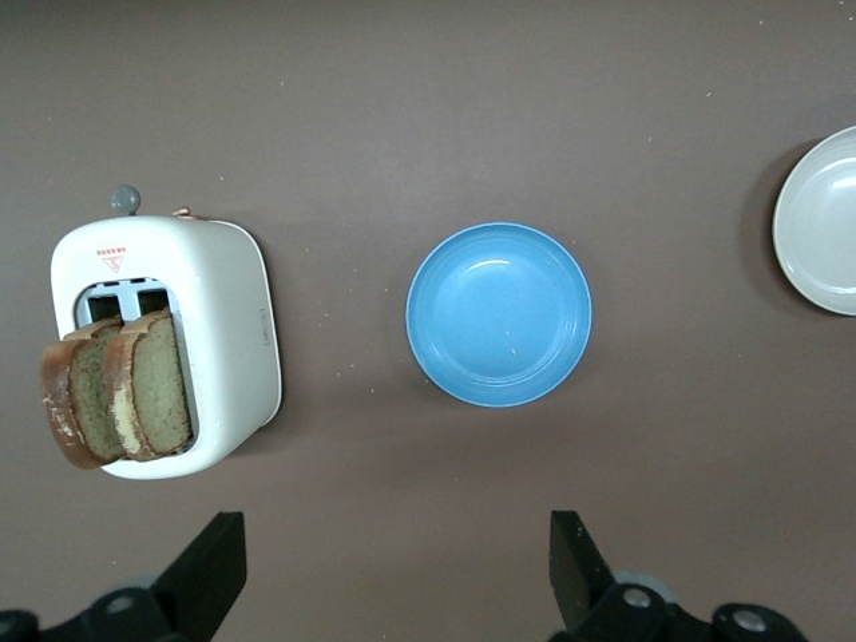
Q1. Find the left/right offset of the blue plate at x=500, y=300 relative to the tips of the gripper. Report lengths in millimetres.
A1. Right by 84mm.

Q2. Find the left/right offset of the slice at x=75, y=397 relative to the tips of the gripper. Report lengths in millimetres.
A2. Left by 244mm.

Q3. By how much should the gripper move forward to bring its tips level with the slice at x=75, y=397, in millimetres?
A3. 201mm.

